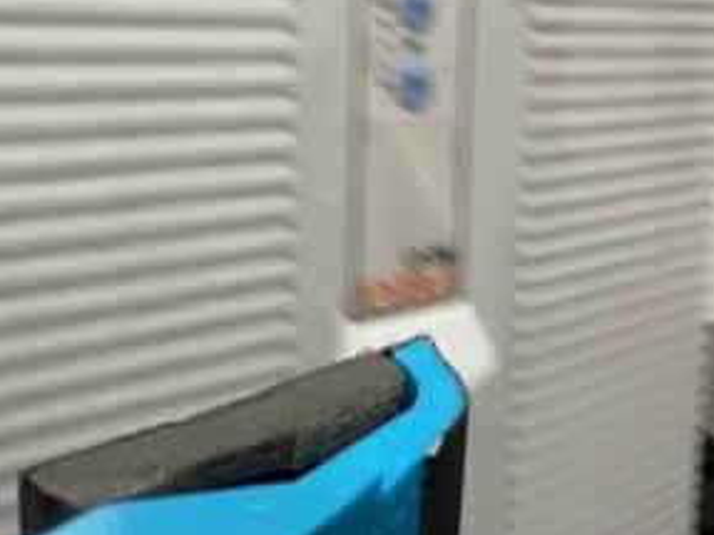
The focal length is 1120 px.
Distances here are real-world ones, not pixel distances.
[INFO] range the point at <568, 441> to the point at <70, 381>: 16.4 centimeters.
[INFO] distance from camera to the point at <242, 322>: 24.2 centimeters.
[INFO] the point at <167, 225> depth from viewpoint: 22.5 centimeters.
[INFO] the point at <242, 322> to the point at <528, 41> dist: 10.8 centimeters.
